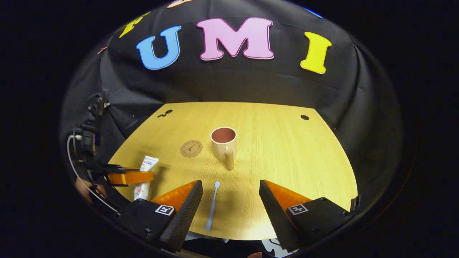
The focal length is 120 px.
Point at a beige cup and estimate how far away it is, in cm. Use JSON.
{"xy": [223, 135], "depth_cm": 36.9}
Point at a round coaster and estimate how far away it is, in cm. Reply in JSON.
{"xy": [192, 147], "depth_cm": 42.0}
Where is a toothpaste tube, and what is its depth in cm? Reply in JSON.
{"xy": [148, 166], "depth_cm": 23.0}
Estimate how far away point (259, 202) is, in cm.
24.0
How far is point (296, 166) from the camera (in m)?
0.317
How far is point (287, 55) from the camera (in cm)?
39.7
